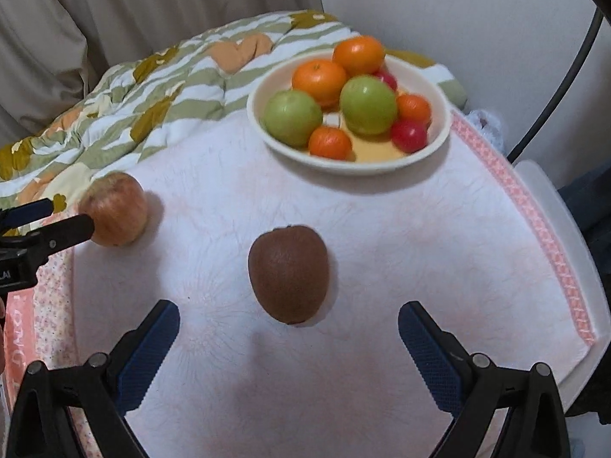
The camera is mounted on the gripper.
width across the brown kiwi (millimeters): 49
